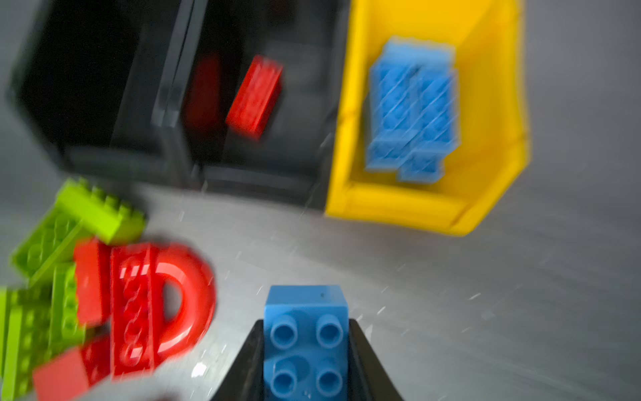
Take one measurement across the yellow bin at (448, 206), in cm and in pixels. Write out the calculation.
Actual size ≈ 12.4 cm
Edges: (341, 99), (525, 122)
Size in the image = √((525 − 341)² + (122 − 99)²) = 185 px
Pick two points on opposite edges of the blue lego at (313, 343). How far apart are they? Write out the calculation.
Actual size ≈ 2.9 cm
Edges: (264, 343), (347, 343)
Size in the image = 347 − 264 = 83 px
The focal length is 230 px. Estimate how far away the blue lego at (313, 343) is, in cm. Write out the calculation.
Depth = focal length × actual size / size in the image = 230 × 2.9 / 83 = 8.0 cm
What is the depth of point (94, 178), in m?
0.20
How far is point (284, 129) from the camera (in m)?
0.23
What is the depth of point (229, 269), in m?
0.21
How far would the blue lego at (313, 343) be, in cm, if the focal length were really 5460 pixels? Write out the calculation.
Depth = focal length × actual size / size in the image = 5460 × 2.9 / 83 = 190.8 cm
